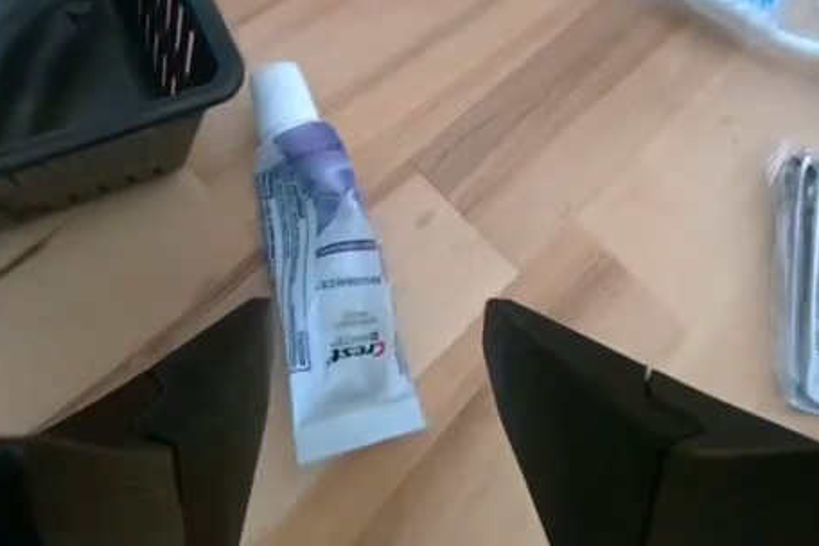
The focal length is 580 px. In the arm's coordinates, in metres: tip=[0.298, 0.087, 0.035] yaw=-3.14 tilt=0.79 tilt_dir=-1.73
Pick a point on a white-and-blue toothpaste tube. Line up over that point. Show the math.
White-and-blue toothpaste tube: at (351, 383)
Going straight down, the gripper lands at: (354, 361)
Gap right in the image ≈ 0.000 m
Gap up in the image ≈ -0.005 m
Image right, in the arm's axes = (cos(yaw), sin(yaw)) = (cos(-3.14), sin(-3.14)) = (-1.000, -0.002)
Image up, in the arm's axes = (-sin(yaw), cos(yaw)) = (0.002, -1.000)
Move = gap right * image right + gap up * image up = 0.000 * (-1.000, -0.002) + (-0.005) * (0.002, -1.000) = (0.000, 0.005) m
Target = tip + move = (0.298, 0.087) + (0.000, 0.005) = (0.298, 0.092) m
Length of the move = sqrt(0.000^2 + 0.005^2) = 0.005 m
Lined up already (within 0.02 m)? 0.005 < 0.02, so yes
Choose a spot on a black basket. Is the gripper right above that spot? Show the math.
Black basket: at (24, 175)
Going straight down, the gripper lands at: (354, 361)
Gap right in the image ≈ -0.070 m
Gap up in the image ≈ 0.026 m
Image right, in the arm's axes = (cos(yaw), sin(yaw)) = (cos(-3.14), sin(-3.14)) = (-1.000, -0.002)
Image up, in the arm's axes = (-sin(yaw), cos(yaw)) = (0.002, -1.000)
Move = gap right * image right + gap up * image up = -0.070 * (-1.000, -0.002) + 0.026 * (0.002, -1.000) = (0.070, -0.026) m
Target = tip + move = (0.298, 0.087) + (0.070, -0.026) = (0.368, 0.061) m
Length of the move = sqrt(0.070^2 + (-0.026)^2) = 0.075 m
Lined up (within 0.02 m)? 0.075 >= 0.02, so no
